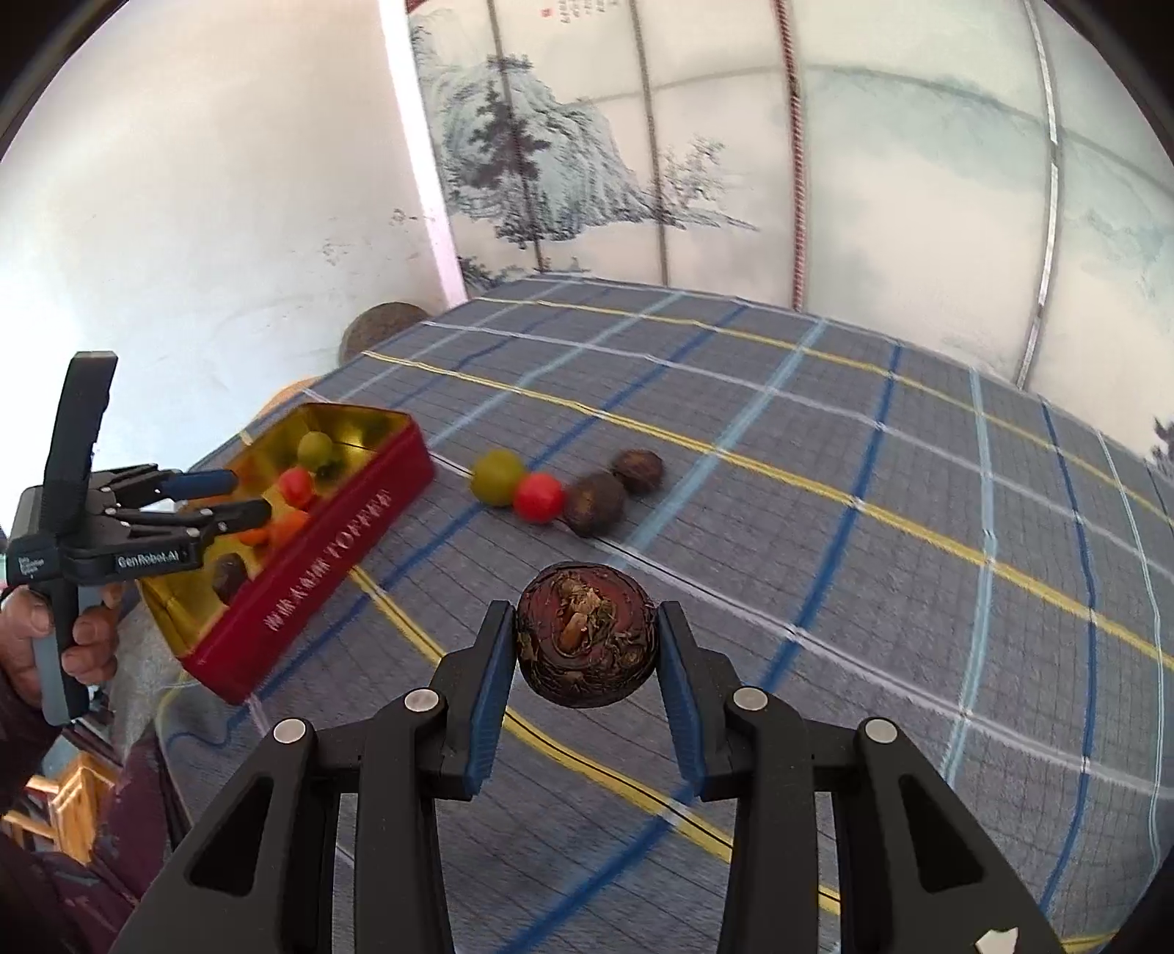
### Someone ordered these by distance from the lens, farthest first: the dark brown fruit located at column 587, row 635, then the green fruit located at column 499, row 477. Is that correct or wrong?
wrong

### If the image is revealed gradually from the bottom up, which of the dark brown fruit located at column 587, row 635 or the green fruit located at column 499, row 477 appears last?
the green fruit

